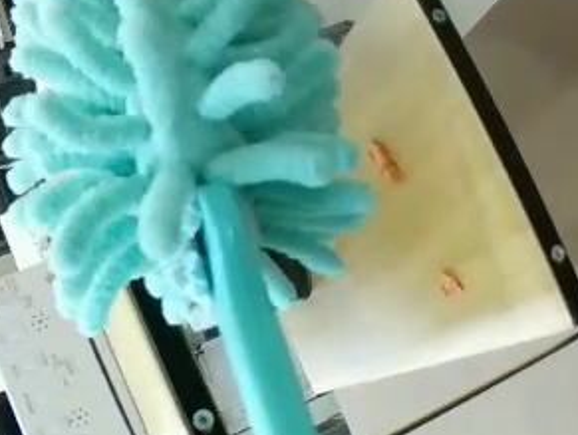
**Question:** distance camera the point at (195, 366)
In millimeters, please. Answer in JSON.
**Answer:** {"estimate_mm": 258}

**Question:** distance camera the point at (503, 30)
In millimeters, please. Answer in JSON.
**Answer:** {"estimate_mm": 513}

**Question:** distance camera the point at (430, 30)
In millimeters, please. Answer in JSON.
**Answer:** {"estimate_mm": 336}

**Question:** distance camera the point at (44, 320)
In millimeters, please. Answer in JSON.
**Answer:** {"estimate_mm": 421}

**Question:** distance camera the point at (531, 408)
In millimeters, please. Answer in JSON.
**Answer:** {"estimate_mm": 627}

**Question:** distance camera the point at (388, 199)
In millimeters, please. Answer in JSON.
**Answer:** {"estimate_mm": 424}

